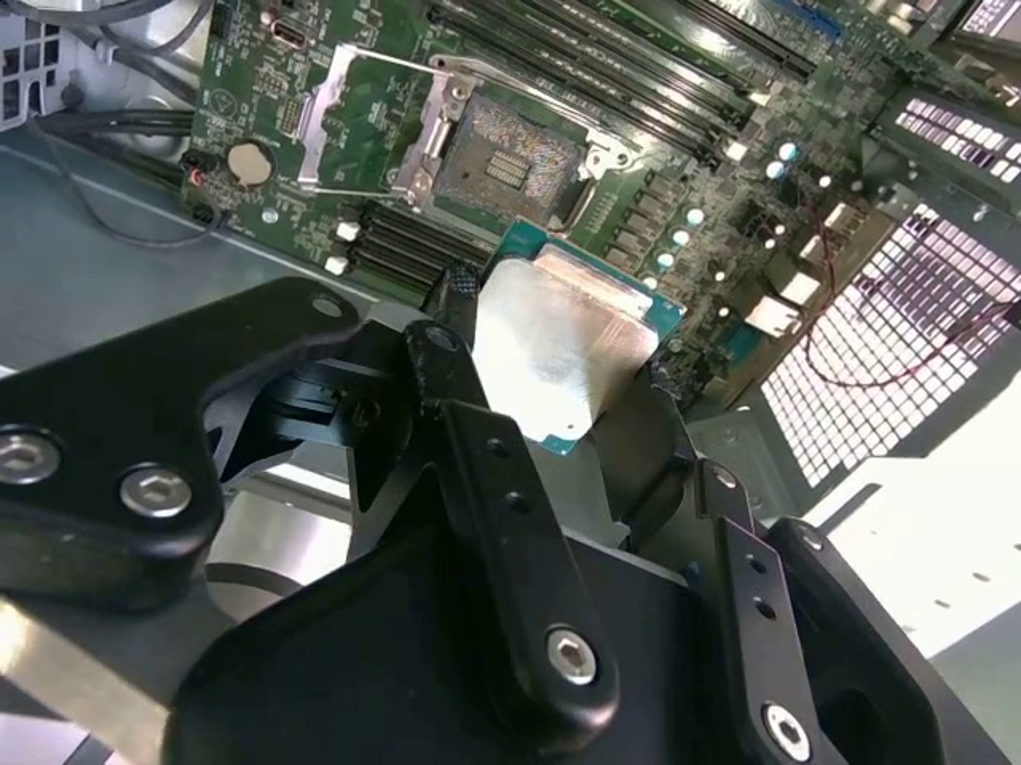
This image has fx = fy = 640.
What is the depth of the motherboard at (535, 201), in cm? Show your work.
True size ≈ 33.1 cm
Opposite edges: (190, 201), (865, 201)
Size in pixels = 865 - 190 = 675 px
Distance = focal length * true size / size in pixels = 640 * 33.1 / 675 = 31.4 cm
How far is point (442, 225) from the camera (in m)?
0.32
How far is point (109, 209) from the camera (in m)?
0.30
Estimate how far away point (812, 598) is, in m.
0.10
